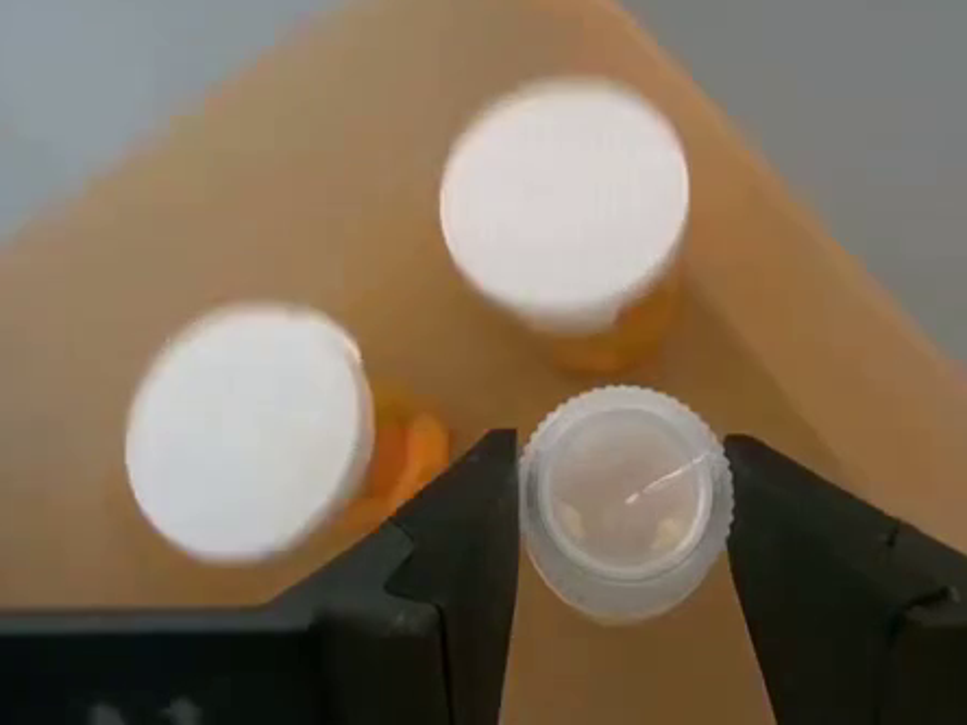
Operator: I need the width of the white cap located at (251,421).
Robot: ~1.9 inches
